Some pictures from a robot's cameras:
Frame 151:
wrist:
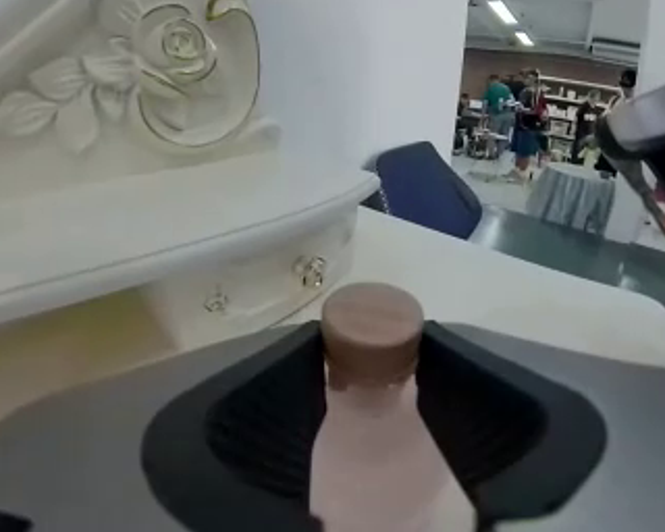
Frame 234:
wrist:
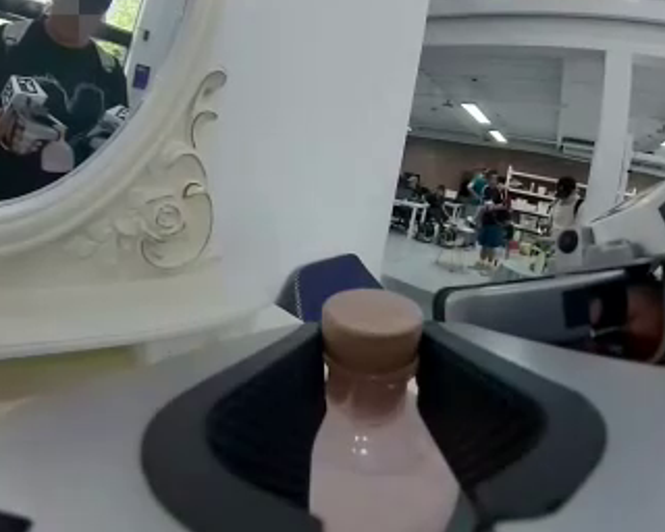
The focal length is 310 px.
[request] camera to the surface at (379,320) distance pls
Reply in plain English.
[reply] It's 0.108 m away.
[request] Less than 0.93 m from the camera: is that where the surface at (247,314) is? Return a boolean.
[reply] true
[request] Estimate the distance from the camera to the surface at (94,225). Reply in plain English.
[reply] Its depth is about 0.359 m.
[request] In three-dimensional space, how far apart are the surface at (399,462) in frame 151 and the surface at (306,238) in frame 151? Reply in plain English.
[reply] Approximately 0.144 m.
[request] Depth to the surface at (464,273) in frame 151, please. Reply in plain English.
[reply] That's 0.306 m.
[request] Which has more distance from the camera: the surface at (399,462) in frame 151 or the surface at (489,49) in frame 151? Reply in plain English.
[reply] Looks like the surface at (489,49) in frame 151.
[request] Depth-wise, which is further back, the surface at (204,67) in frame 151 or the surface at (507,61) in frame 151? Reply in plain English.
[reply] The surface at (507,61) in frame 151 is the farther one.
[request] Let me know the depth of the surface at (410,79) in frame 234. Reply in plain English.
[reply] Maybe 0.893 m.
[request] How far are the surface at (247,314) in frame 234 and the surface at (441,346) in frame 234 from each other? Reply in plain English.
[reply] Approximately 0.391 m.
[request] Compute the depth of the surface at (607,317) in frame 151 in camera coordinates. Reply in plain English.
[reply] That's 0.236 m.
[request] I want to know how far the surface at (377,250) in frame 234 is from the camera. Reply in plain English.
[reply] Roughly 1.072 m.
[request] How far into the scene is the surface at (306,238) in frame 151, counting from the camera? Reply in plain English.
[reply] Close to 0.219 m.
